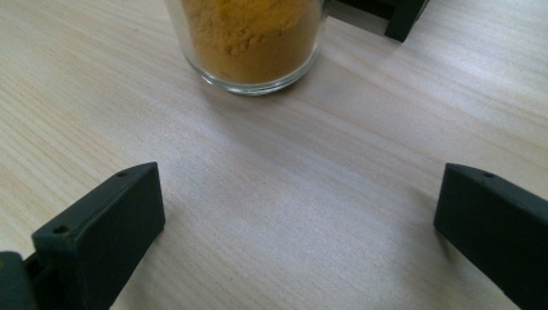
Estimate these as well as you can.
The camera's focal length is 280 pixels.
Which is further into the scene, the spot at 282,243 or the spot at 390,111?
the spot at 390,111
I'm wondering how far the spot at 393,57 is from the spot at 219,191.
14.1 cm
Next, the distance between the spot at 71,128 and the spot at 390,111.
18.0 cm
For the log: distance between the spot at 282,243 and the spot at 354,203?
4.0 cm
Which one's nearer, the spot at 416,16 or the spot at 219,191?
the spot at 219,191
